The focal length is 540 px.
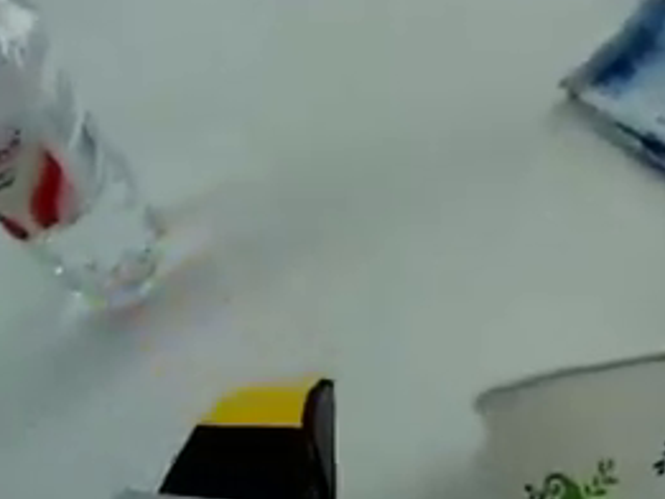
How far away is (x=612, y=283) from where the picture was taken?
0.607ft

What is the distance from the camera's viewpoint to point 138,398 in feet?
0.72

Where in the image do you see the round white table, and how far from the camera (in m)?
[401,36], 0.294 m

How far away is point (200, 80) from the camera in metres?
0.32

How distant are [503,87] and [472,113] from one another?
0.02 meters

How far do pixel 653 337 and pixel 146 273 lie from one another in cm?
22.0

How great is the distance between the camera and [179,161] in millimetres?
284

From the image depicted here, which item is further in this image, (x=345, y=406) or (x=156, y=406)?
(x=156, y=406)

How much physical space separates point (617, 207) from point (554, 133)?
0.163 feet

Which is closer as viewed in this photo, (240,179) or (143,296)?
(143,296)

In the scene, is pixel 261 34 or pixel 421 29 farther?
pixel 261 34

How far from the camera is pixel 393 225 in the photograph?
0.23m

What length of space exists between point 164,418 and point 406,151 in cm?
16.2

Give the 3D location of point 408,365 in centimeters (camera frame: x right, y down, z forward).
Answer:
(2.6, 4.2, 19.4)

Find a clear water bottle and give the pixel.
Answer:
[34, 166]

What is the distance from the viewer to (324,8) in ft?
1.08

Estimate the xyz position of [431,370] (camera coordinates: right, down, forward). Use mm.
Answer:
(34, 44, 191)

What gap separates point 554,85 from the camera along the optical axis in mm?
245

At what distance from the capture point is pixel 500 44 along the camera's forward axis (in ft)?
0.89
